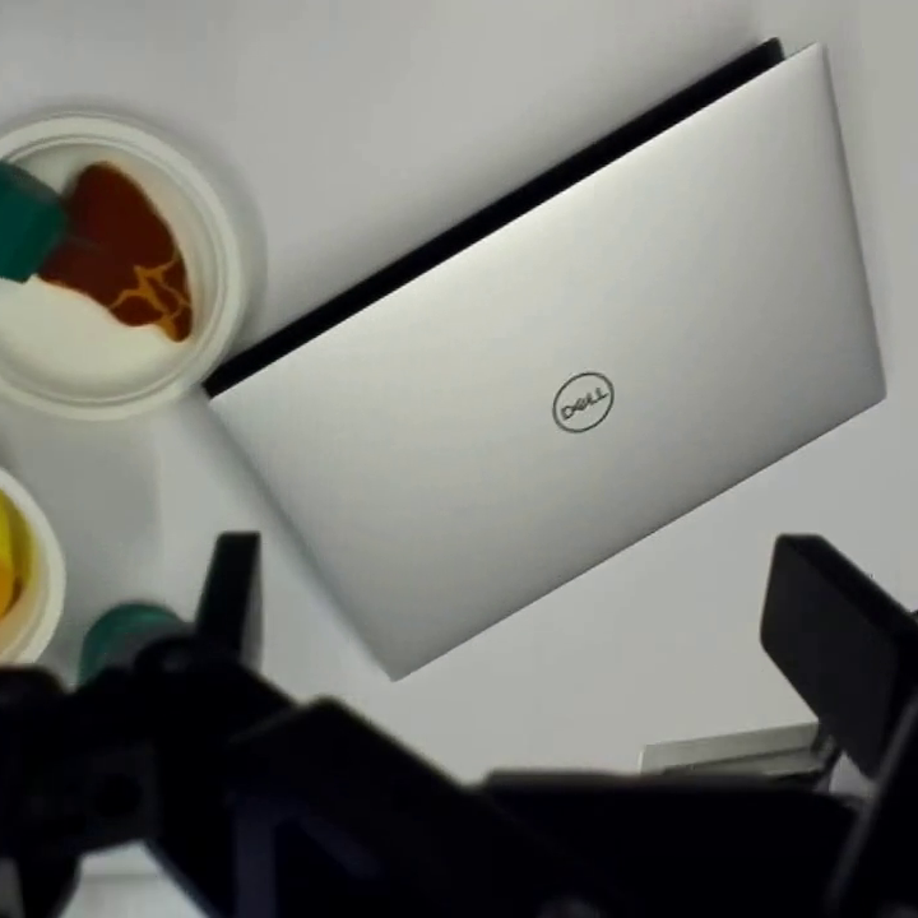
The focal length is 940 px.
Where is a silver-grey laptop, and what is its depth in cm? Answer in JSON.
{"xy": [481, 384], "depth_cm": 49.5}
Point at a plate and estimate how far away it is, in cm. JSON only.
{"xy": [79, 392], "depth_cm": 48.3}
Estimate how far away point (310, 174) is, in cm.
47.0
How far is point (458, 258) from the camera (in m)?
0.463
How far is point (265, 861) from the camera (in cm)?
9.8
